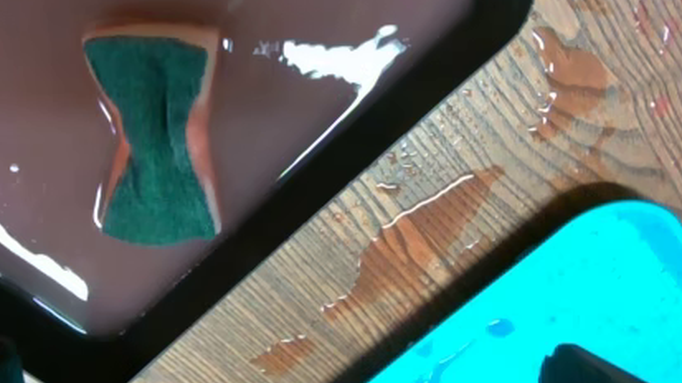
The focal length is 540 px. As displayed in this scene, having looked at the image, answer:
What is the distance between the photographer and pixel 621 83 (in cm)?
28.2

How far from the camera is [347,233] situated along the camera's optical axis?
0.280 metres

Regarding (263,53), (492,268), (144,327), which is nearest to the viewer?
(263,53)

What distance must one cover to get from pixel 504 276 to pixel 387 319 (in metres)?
0.068

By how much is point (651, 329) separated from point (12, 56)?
1.250 feet

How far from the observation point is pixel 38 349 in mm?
237

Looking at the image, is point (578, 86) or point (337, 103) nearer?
point (337, 103)

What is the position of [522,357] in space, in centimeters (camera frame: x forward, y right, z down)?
(33.5, 10.7, 9.9)

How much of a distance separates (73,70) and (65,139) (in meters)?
0.031

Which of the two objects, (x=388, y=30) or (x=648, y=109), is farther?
(x=648, y=109)

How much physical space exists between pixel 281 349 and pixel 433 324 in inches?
3.47

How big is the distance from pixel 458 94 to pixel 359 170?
7.2 centimetres

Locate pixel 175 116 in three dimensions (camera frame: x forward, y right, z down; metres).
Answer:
(0.207, -0.066, -0.030)

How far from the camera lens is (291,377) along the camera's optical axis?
12.17 inches

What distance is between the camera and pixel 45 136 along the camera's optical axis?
0.222m

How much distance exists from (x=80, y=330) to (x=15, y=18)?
15.4 cm

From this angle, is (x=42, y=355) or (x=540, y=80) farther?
(x=540, y=80)

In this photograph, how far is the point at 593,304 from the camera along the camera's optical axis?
13.07 inches

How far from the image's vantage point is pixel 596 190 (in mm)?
304

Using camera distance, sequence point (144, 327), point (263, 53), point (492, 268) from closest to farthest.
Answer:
1. point (263, 53)
2. point (144, 327)
3. point (492, 268)

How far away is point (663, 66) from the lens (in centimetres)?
28.3

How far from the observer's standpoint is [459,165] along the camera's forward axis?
0.918ft

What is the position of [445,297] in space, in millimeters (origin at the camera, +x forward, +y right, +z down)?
(311, 57, 60)
